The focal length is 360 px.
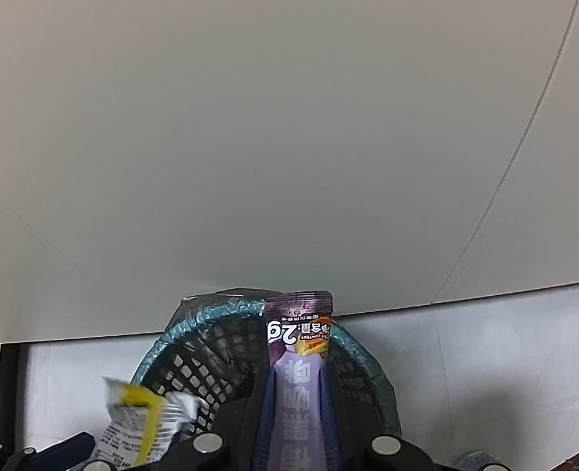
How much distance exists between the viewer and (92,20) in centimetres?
12.0

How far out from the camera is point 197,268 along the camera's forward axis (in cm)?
33.4

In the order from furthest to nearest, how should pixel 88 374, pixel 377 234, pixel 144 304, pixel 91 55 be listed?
1. pixel 88 374
2. pixel 144 304
3. pixel 377 234
4. pixel 91 55

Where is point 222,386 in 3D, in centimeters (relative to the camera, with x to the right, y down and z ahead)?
(-9.7, 21.1, 47.0)

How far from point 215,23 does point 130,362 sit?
633mm

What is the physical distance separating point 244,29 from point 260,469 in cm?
16.0

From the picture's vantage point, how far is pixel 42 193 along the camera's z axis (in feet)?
0.704

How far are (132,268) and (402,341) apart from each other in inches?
17.04

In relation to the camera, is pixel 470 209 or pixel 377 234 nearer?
pixel 470 209

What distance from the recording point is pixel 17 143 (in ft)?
0.558

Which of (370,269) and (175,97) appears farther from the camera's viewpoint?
(370,269)

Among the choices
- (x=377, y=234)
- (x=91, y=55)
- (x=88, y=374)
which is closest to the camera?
(x=91, y=55)

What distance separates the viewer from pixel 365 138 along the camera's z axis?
0.665 ft

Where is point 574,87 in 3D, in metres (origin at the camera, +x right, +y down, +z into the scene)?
(0.166, -0.097, 0.152)

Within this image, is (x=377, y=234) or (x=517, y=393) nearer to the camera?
(x=377, y=234)

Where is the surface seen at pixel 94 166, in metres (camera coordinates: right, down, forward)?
(-0.123, -0.047, 0.202)

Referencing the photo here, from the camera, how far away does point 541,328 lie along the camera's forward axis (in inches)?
20.34

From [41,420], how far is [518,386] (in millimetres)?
950

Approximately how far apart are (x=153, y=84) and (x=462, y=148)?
184 mm

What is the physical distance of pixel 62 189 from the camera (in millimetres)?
215

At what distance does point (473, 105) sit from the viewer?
177 millimetres

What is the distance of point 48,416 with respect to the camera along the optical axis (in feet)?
1.870

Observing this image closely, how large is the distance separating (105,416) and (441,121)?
2.308 ft
